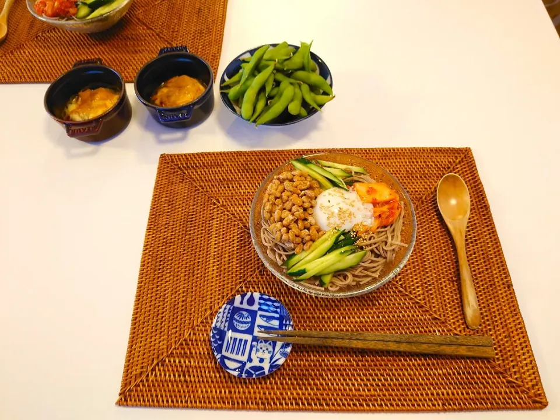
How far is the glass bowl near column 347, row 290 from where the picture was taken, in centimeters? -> 45.2 centimeters
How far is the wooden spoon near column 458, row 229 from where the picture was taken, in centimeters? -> 50.4 centimeters
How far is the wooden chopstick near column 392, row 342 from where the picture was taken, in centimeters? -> 44.7 centimeters
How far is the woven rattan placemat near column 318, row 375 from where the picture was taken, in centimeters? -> 44.5 centimeters
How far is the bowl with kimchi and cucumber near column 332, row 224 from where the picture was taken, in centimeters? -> 47.9 centimeters
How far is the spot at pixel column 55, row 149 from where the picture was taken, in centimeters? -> 60.4 centimeters
